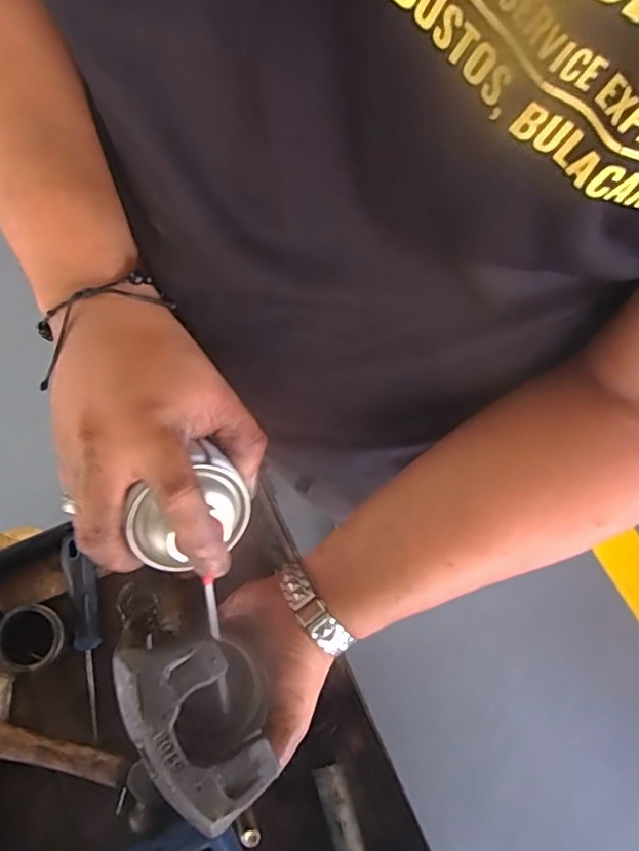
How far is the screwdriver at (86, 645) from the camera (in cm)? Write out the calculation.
Edges: (67, 536), (99, 739)
Physical size across the view ≈ 16.8 cm
Size in the image = √((99 − 67)² + (739 − 536)²) = 206 px
Focal length ≈ 610 px
Distance = focal length × physical size / size in the image = 610 × 16.8 / 206 = 49.7 cm
